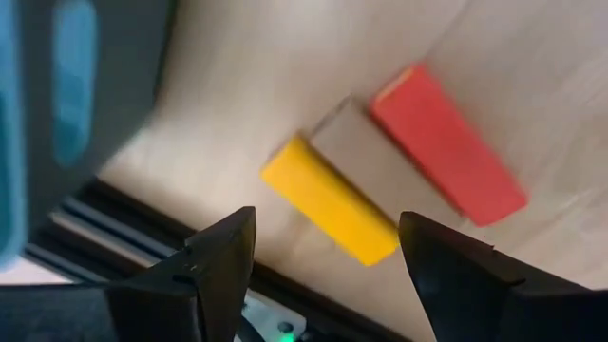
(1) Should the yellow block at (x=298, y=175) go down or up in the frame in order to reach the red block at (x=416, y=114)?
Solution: up
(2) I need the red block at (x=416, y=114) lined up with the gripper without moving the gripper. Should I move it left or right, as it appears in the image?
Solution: left
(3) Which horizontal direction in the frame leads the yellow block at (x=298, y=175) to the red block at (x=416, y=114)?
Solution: right
